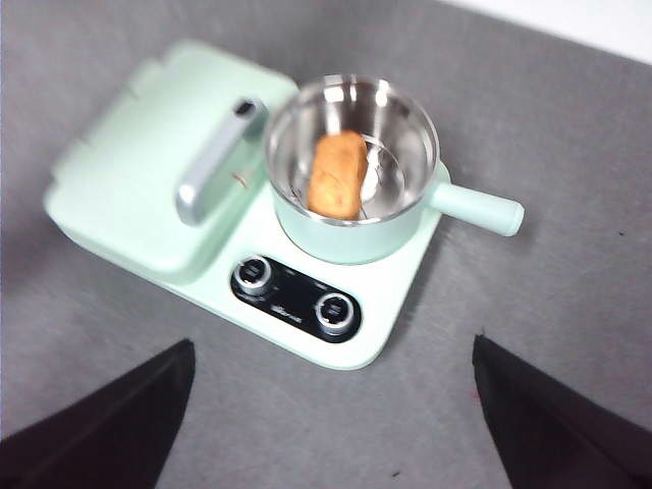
- Of the two, pixel (23, 352) and the potato located at (337, 175), which one is farther back?
- Pixel (23, 352)
- How far off is pixel (227, 318) from whoever took this picture? Roughly is fine.
- Approximately 44 cm
- More than 68 cm between the camera and the small steamer located at (351, 238)? Write 1 for yes and 0 for no.
- 0
- What's the camera's distance to pixel (567, 370)? Roughly is fine.
- Approximately 46 cm
- Depth check: is pixel (165, 33) in front of pixel (428, 222) from the camera's point of view? Write 1 for yes and 0 for no.
- 0
- How far apart, point to point, are pixel (165, 33) and the potato located at (337, 175)? Roughly is fine.
- Approximately 45 cm
- Does pixel (216, 101) appear deeper in the image than pixel (363, 329)? Write 1 for yes and 0 for no.
- 1
